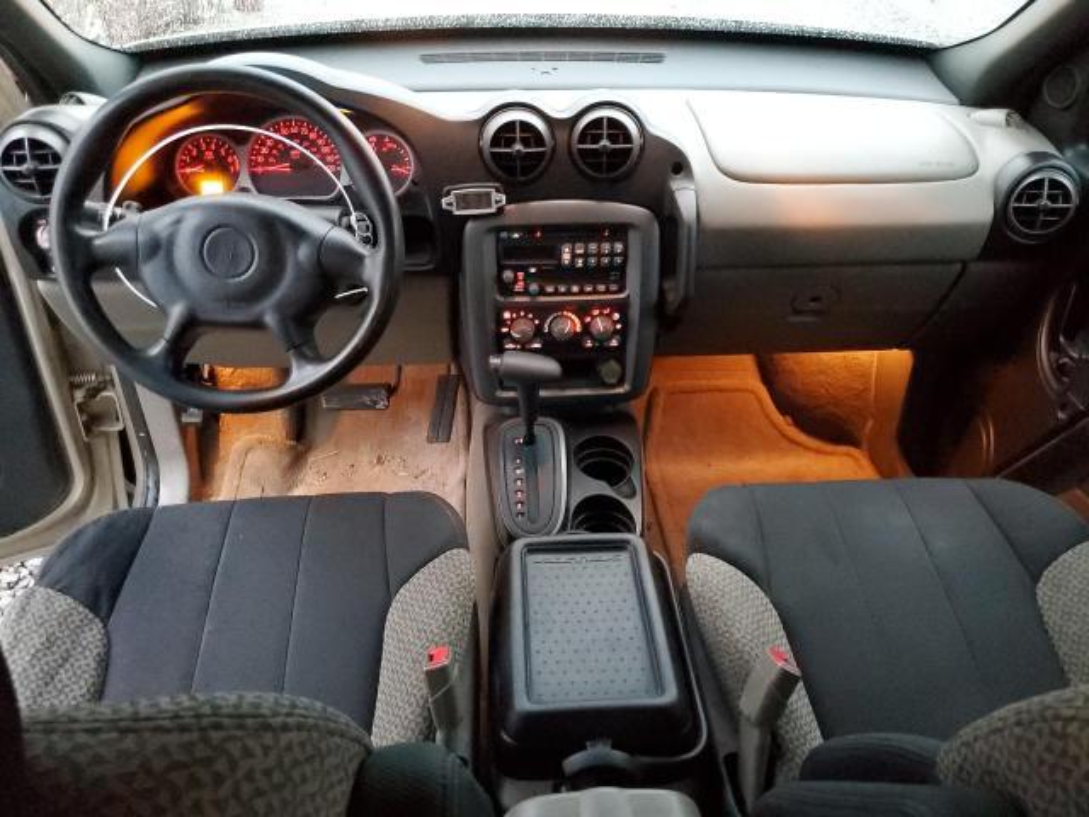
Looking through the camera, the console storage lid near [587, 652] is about 1.4 meters away.
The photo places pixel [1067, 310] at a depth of 1.7 meters.
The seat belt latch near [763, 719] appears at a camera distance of 1.3 meters.
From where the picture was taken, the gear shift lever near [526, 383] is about 1.6 meters away.
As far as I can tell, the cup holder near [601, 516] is 1.7 meters from the camera.
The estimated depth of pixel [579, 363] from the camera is 1.8 meters.
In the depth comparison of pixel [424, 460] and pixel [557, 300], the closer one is pixel [557, 300].
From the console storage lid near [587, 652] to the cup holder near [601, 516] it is 0.4 meters.
